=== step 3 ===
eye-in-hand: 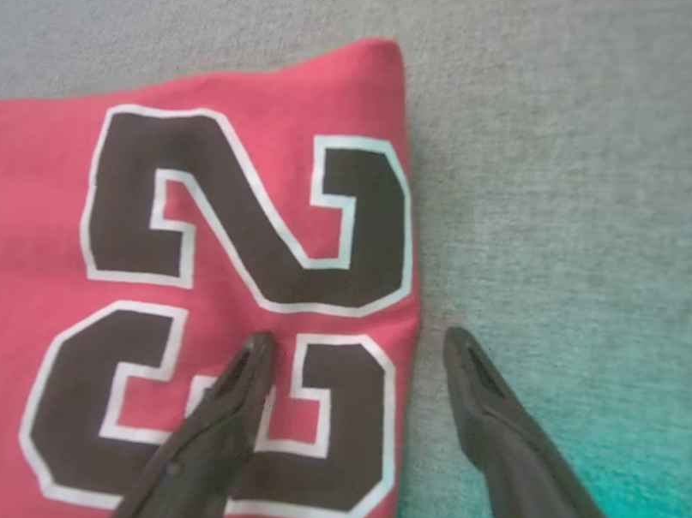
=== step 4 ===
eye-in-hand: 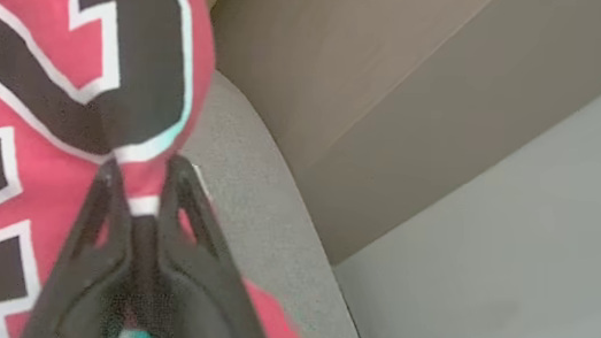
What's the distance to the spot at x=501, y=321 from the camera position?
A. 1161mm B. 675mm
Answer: B. 675mm
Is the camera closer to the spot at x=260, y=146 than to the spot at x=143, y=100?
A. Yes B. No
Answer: B. No
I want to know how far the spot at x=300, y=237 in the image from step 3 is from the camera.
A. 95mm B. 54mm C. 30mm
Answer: A. 95mm
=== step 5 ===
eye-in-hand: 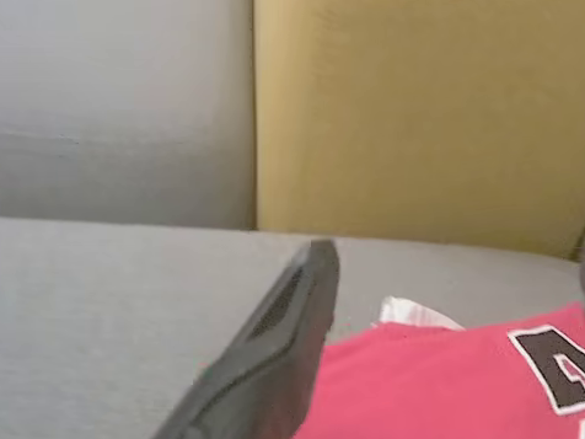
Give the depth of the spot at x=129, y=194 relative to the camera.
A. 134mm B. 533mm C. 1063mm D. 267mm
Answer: B. 533mm
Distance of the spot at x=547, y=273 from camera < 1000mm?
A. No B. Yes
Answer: B. Yes
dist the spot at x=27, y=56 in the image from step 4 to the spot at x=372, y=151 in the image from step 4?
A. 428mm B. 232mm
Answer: A. 428mm
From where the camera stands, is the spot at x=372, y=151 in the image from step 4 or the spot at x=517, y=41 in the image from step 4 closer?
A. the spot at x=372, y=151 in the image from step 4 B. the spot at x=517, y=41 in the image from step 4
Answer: B. the spot at x=517, y=41 in the image from step 4
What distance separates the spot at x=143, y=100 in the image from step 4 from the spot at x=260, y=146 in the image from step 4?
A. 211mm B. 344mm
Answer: B. 344mm
